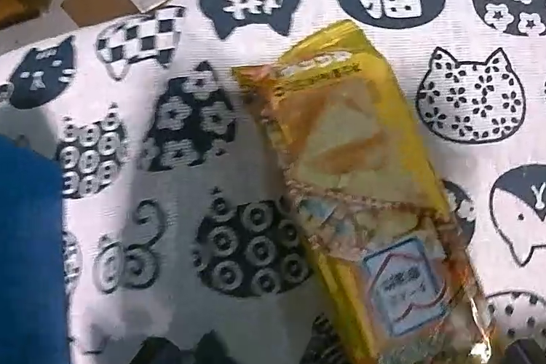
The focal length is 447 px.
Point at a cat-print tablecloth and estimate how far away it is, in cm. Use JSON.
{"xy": [522, 91], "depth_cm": 15.1}
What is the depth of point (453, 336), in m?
0.113
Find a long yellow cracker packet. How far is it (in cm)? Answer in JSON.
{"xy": [355, 239], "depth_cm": 11.4}
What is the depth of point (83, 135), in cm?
15.1
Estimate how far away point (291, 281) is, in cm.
13.5
